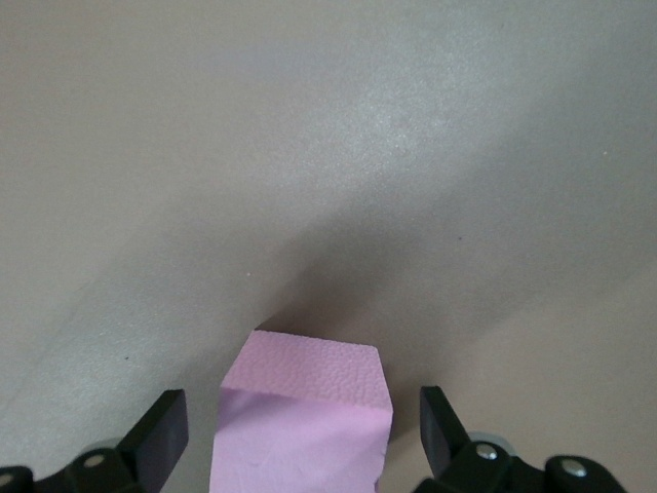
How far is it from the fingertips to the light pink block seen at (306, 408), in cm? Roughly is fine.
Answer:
3
